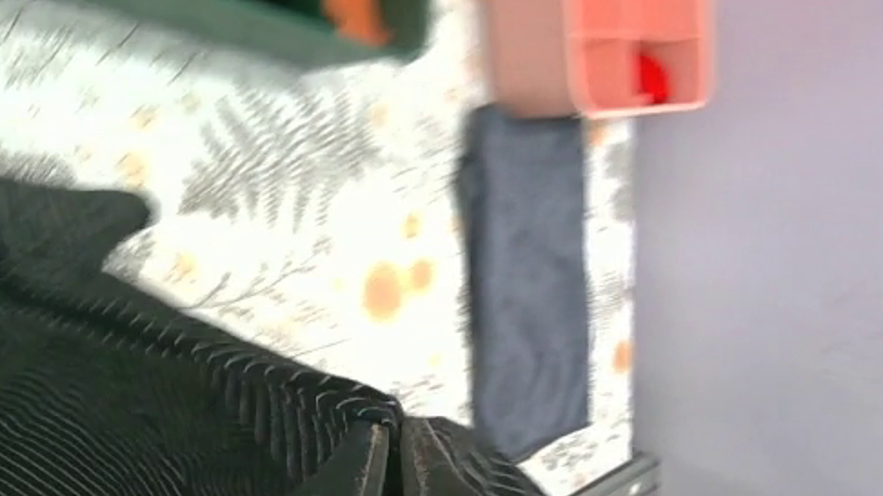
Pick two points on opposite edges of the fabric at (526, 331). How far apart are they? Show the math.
Real size ≈ 28.7 cm
Opposite edges: (520, 121), (530, 455)
Apparent size = √((530 − 520)² + (455 − 121)²) = 334 px
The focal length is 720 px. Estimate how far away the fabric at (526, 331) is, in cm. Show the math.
Depth = focal length × real size ÷ apparent size = 720 × 28.7 ÷ 334 = 61.9 cm
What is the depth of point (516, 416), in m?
0.618
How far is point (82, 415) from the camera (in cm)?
28.3
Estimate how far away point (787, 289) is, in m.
0.707
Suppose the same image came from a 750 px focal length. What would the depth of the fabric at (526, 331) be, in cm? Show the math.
Depth = focal length × real size ÷ apparent size = 750 × 28.7 ÷ 334 = 64.4 cm
